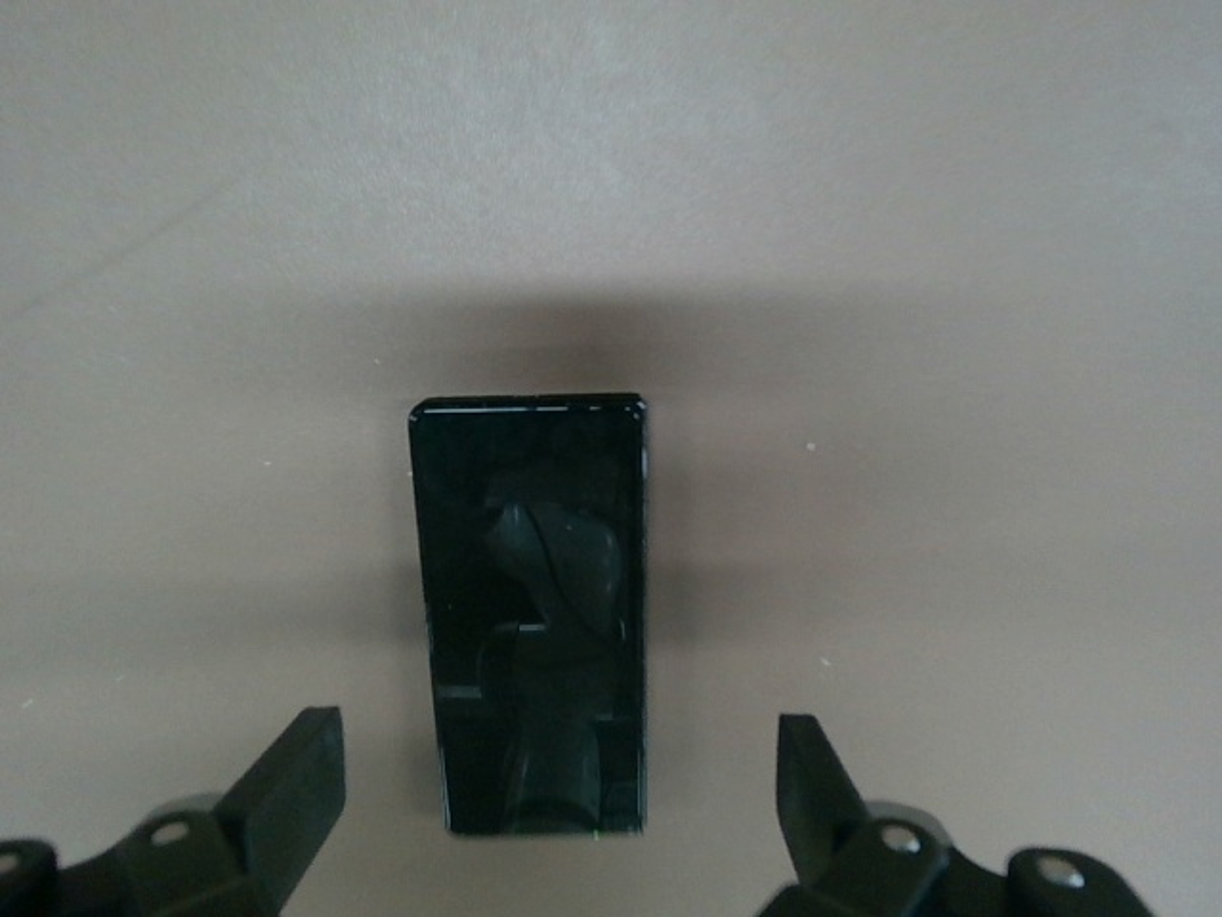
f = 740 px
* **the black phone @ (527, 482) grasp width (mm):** 67
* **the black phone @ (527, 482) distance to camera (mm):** 220
